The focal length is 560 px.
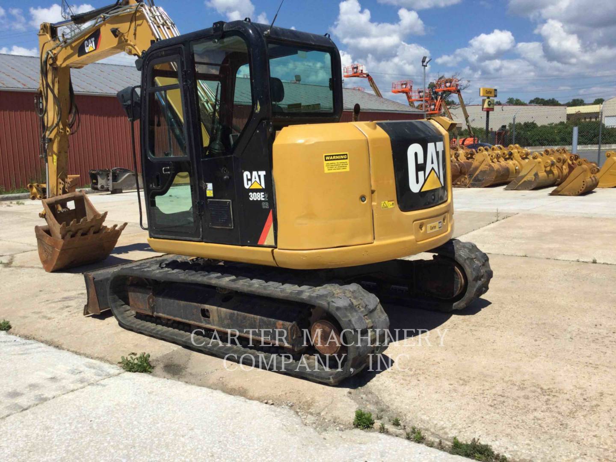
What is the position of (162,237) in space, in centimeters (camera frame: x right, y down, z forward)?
(-138, 6, 527)

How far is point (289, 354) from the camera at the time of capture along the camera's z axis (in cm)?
454

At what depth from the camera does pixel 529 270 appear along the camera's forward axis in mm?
7367

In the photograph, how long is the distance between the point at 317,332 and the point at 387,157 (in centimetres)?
147

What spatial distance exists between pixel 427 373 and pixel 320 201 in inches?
62.0

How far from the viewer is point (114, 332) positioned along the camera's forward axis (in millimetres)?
5594

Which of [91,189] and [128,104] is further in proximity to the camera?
[91,189]

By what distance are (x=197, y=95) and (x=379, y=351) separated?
8.39 ft

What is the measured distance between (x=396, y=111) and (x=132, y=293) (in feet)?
111

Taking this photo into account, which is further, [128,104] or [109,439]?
[128,104]

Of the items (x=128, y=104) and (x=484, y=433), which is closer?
(x=484, y=433)

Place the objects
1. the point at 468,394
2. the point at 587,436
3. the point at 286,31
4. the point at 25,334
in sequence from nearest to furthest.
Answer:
the point at 587,436 → the point at 468,394 → the point at 286,31 → the point at 25,334

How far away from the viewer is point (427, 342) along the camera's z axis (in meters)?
4.98

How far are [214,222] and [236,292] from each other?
0.66m

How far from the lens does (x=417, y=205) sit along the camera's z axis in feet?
15.1

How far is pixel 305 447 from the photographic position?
333cm

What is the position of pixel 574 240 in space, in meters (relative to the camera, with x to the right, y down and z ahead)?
(4.39, 0.16, 9.15)

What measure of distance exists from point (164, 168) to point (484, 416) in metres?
3.36

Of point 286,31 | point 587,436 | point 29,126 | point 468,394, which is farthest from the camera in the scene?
point 29,126

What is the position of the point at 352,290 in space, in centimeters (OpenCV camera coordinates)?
(34, 45, 424)

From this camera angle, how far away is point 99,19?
7.12 meters

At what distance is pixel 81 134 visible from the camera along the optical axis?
21.7 m

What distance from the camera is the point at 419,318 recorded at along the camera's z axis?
566 centimetres
